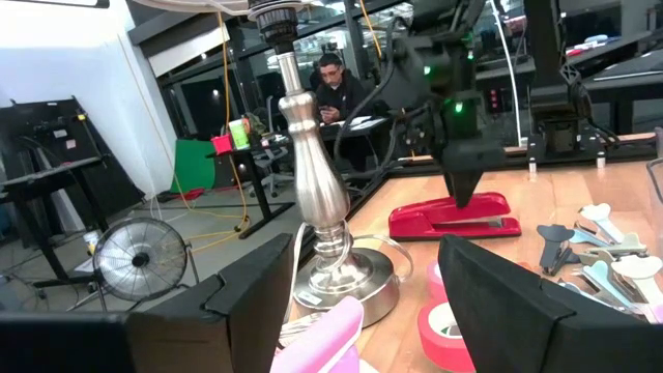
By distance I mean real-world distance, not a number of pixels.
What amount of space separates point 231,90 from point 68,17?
2.029m

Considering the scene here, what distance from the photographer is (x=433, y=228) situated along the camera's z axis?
49.6 cm

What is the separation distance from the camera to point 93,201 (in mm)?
3110

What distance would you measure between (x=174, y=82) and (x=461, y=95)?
5101mm

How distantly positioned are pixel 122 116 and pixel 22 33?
1219 mm

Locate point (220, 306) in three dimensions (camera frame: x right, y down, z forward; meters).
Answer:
(-0.021, 0.021, 0.060)

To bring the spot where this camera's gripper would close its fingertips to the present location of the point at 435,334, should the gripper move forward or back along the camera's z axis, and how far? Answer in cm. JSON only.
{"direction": "forward", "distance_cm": 17.1}

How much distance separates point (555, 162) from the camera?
0.664m

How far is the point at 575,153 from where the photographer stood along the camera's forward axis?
63.6cm

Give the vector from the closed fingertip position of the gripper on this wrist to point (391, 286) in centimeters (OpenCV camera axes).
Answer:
(5.1, 8.5, 25.3)

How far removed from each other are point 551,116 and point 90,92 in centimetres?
498.8

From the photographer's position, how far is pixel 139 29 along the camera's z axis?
4.476 meters

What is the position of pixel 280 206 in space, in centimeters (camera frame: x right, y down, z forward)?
(-56.5, 17.3, 350.0)

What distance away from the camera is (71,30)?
392.8 cm

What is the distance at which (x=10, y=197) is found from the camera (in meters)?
2.487

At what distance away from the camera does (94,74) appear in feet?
13.546

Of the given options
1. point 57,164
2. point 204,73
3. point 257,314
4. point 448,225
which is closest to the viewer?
point 257,314

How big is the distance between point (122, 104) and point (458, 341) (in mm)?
5209

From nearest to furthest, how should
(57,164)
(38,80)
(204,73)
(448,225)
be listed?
(448,225) < (57,164) < (38,80) < (204,73)

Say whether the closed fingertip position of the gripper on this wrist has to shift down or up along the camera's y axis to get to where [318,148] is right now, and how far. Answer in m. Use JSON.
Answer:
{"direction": "up", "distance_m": 0.061}

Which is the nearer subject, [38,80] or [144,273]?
[144,273]

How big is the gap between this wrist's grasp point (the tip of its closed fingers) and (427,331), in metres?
0.218

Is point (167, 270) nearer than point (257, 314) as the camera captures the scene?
No

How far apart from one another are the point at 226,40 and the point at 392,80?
443.3 centimetres

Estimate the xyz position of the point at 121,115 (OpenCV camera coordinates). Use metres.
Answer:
(-2.813, -0.985, 4.396)

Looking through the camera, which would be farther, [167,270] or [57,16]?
[57,16]

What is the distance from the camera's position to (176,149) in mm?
4774
